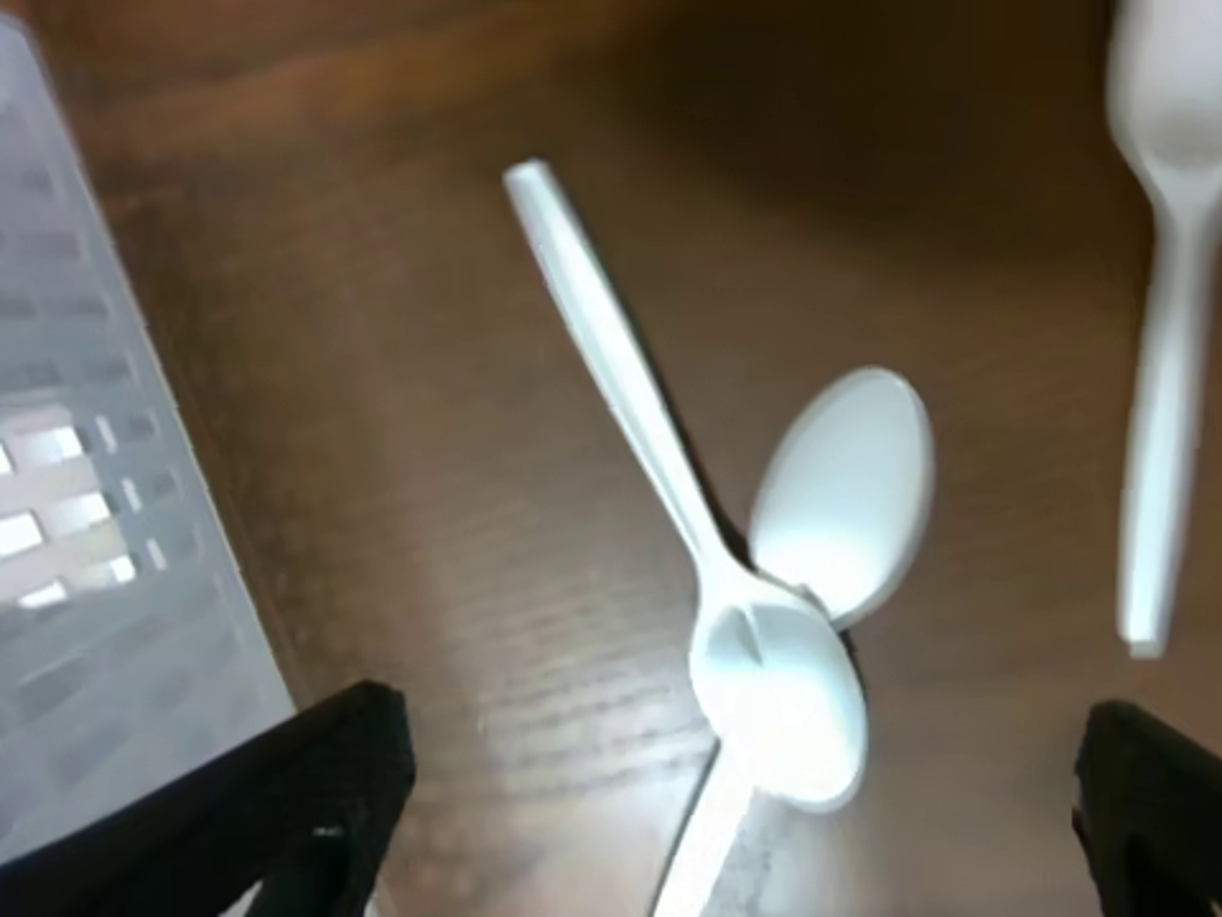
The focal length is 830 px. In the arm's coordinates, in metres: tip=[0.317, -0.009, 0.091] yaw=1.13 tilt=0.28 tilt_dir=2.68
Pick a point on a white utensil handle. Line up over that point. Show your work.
White utensil handle: at (579, 284)
Where the gripper would land: (736, 533)
Error right in the image ≈ -0.037 m
Error up in the image ≈ 0.059 m
Image right, in the arm's axes = (cos(yaw), sin(yaw)) = (cos(1.13), sin(1.13)) = (0.427, 0.904)
Image up, in the arm's axes = (-sin(yaw), cos(yaw)) = (-0.904, 0.427)
Move = error right × image right + error up × image up = -0.037 × (0.427, 0.904) + 0.059 × (-0.904, 0.427) = (-0.069, -0.008) m
Goal = tip + move = (0.317, -0.009) + (-0.069, -0.008) = (0.248, -0.017) m
Length of the move = √((-0.069)² + (-0.008)²) = 0.069 m
Lined up to begin with (within 0.02 m)? 0.069 ≥ 0.02, so no
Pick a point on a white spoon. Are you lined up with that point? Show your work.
White spoon: at (1218, 59)
Where the gripper would land: (736, 533)
Error right in the image ≈ 0.099 m
Error up in the image ≈ 0.106 m
Image right, in the arm's axes = (cos(yaw), sin(yaw)) = (cos(1.13), sin(1.13)) = (0.427, 0.904)
Image up, in the arm's axes = (-sin(yaw), cos(yaw)) = (-0.904, 0.427)
Move = error right × image right + error up × image up = 0.099 × (0.427, 0.904) + 0.106 × (-0.904, 0.427) = (-0.054, 0.135) m
Goal = tip + move = (0.317, -0.009) + (-0.054, 0.135) = (0.263, 0.126) m
Length of the move = √((-0.054)² + 0.135²) = 0.145 m
Lined up (within 0.02 m)? 0.145 ≥ 0.02, so no
